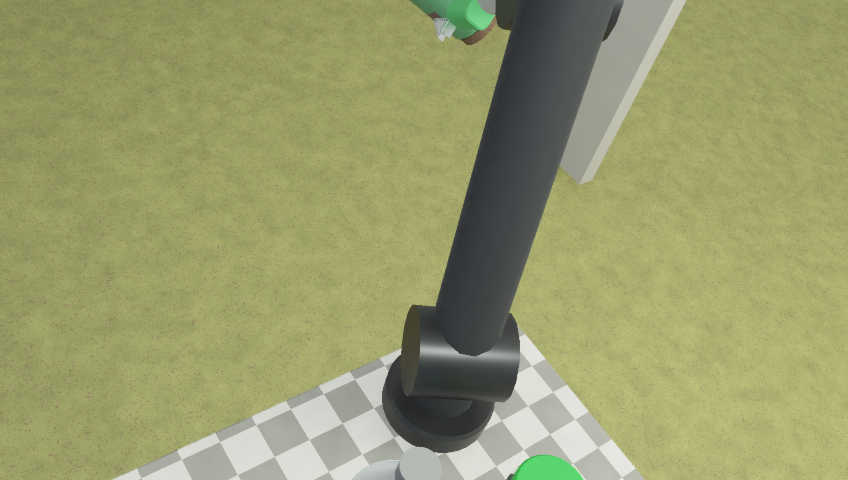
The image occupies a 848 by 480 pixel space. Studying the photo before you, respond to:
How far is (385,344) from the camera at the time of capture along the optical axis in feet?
6.84

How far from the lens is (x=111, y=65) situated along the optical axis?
2.57 metres

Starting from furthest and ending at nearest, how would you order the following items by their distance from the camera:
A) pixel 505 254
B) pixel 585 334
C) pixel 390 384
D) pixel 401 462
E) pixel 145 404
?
1. pixel 585 334
2. pixel 145 404
3. pixel 390 384
4. pixel 505 254
5. pixel 401 462

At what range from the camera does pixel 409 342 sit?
0.86 metres

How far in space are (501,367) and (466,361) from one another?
39mm

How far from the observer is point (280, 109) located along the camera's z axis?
8.566ft

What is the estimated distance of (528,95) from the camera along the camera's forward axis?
2.167 ft

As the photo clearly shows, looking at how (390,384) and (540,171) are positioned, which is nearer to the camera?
(540,171)

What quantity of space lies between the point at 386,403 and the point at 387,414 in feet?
0.04

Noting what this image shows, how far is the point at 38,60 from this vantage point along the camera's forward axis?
250.7 centimetres

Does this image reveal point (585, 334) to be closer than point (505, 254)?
No

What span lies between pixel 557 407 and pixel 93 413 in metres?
1.22

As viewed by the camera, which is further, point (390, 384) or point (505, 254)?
point (390, 384)

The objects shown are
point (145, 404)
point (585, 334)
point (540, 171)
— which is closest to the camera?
point (540, 171)

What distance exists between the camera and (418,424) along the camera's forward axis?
88.2cm

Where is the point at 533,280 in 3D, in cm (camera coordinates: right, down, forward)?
(32.4, 12.0, 235.7)

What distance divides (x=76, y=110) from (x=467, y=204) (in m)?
2.01

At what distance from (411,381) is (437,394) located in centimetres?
3.1

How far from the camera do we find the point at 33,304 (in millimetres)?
1933

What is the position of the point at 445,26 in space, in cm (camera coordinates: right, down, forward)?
(2.7, -27.1, 101.3)

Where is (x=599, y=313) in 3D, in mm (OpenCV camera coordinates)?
(512, 215, 2329)

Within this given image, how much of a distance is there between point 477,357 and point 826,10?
4.02 m

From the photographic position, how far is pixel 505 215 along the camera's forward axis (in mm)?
723
